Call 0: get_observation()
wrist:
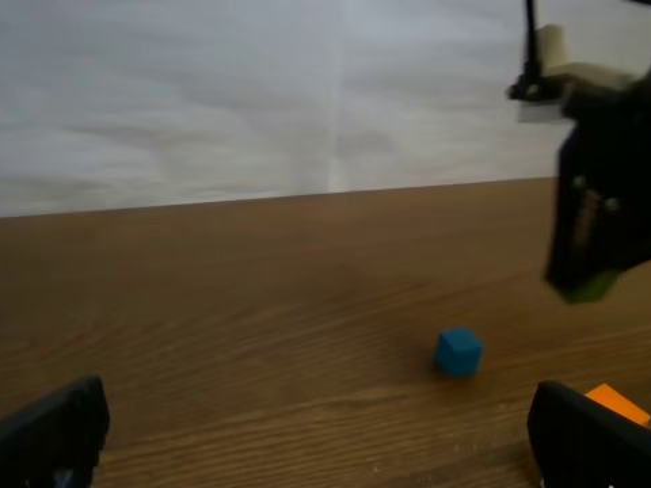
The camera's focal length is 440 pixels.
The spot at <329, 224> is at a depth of 59.4 centimetres.
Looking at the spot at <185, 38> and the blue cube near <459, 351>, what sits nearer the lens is the blue cube near <459, 351>.
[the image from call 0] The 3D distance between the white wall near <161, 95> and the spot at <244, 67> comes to 11.1 centimetres.
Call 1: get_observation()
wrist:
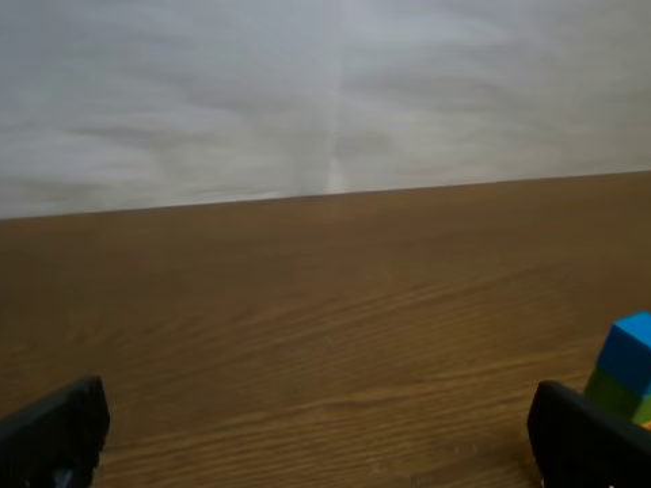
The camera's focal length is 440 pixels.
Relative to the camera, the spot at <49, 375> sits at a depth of 33.2 centimetres.
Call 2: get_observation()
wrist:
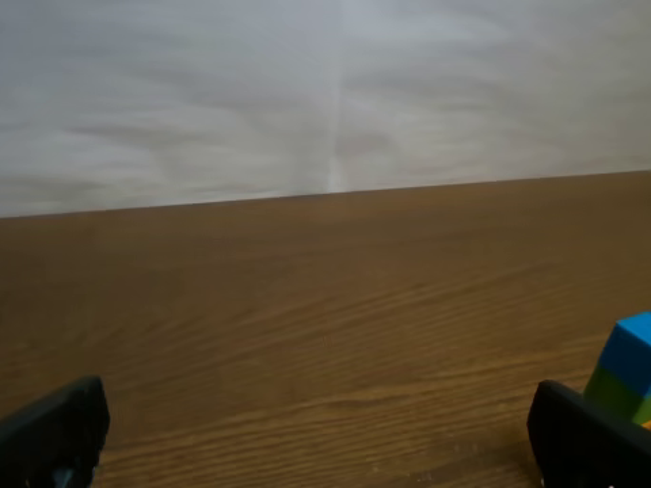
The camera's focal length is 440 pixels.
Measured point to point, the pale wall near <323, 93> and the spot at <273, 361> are 39.9 centimetres apart.
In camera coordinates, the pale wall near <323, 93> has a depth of 61.5 centimetres.
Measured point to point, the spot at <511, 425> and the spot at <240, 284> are 27.7 centimetres apart.
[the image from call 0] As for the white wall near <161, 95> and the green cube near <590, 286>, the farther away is the white wall.
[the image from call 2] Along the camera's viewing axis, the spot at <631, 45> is 74.3 centimetres out.
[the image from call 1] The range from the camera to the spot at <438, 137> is 71.1 centimetres.
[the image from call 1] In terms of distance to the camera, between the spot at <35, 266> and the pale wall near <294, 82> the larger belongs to the pale wall near <294, 82>.
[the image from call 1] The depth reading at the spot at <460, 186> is 76.3 centimetres.
